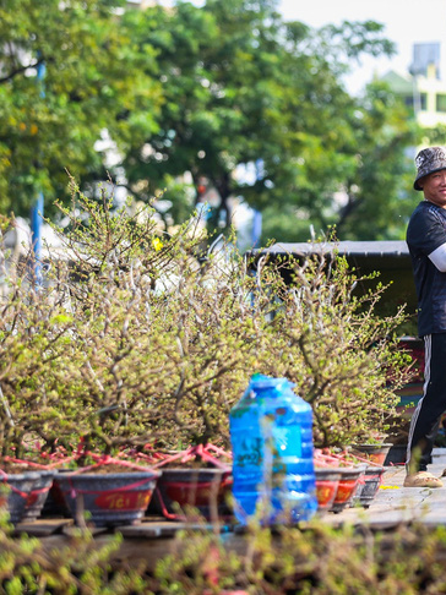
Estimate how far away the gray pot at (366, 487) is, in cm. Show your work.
Opposite edges: (376, 466), (361, 506)
True size ≈ 22.5 cm
Size in pixels = √((376 − 361)² + (506 − 466)²) = 43 px
Focal length ≈ 2360 px
Distance = focal length × true size ÷ size in pixels = 2360 × 22.5 ÷ 43 = 1234.9 cm
